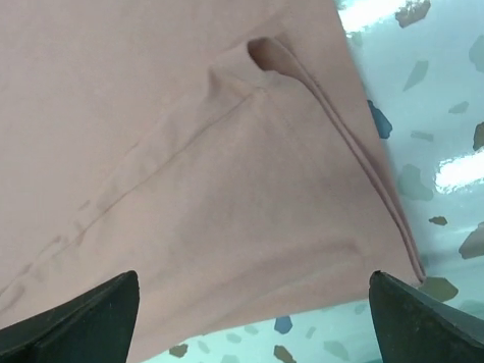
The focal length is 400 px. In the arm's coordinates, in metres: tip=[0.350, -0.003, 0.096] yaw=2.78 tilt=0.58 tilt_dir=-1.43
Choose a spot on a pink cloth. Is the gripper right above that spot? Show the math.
Pink cloth: pixel (240, 189)
Going straight down, the gripper lands at: (300, 211)
Offset right in the picture ≈ -0.036 m
Offset up in the picture ≈ 0.010 m
Picture right, in the arm's axes = (cos(yaw), sin(yaw)) = (cos(2.78), sin(2.78)) = (-0.935, 0.354)
Picture up, in the arm's axes = (-sin(yaw), cos(yaw)) = (-0.354, -0.935)
Move = offset right * picture right + offset up * picture up = -0.036 * (-0.935, 0.354) + 0.010 * (-0.354, -0.935) = (0.030, -0.022) m
Goal = tip + move = (0.350, -0.003) + (0.030, -0.022) = (0.380, -0.025) m
Distance to move = sqrt(0.030^2 + (-0.022)^2) = 0.037 m
Lined up (within 0.02 m)? 0.037 >= 0.02, so no
